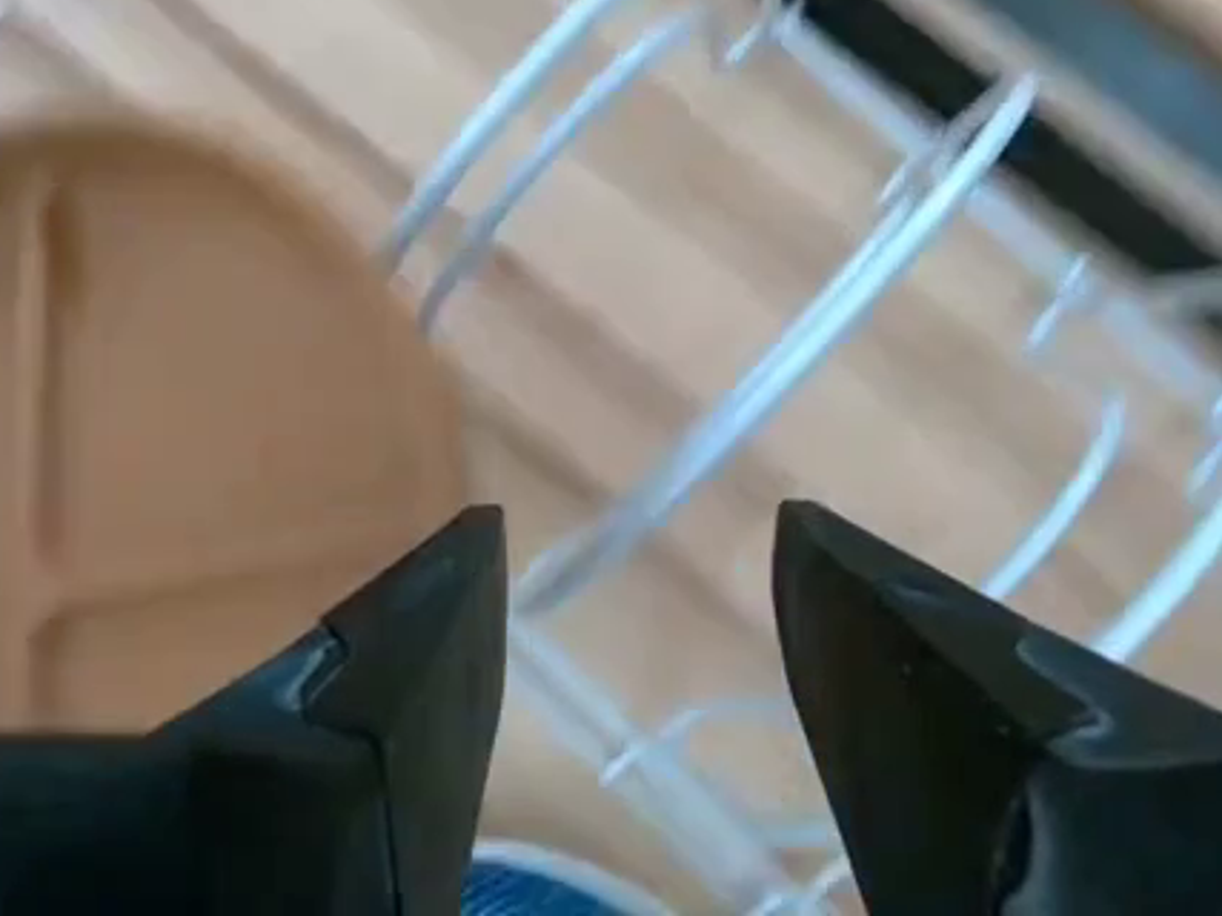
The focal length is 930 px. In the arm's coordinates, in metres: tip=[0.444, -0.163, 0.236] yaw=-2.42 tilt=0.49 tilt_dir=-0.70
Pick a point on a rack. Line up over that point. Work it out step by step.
Rack: pixel (739, 845)
Where the gripper would land: (628, 535)
Gap right in the picture ≈ 0.041 m
Gap up in the picture ≈ -0.113 m
Picture right, in the arm's axes = (cos(yaw), sin(yaw)) = (cos(-2.42), sin(-2.42)) = (-0.751, -0.661)
Picture up, in the arm's axes = (-sin(yaw), cos(yaw)) = (0.661, -0.751)
Move = gap right · picture right + gap up · picture up = 0.041 · (-0.751, -0.661) + (-0.113) · (0.661, -0.751) = (-0.105, 0.058) m
Goal = tip + move = (0.444, -0.163) + (-0.105, 0.058) = (0.339, -0.105) m
Distance to move = √((-0.105)² + 0.058²) = 0.120 m
Already lined up (within 0.02 m)? 0.120 ≥ 0.02, so no
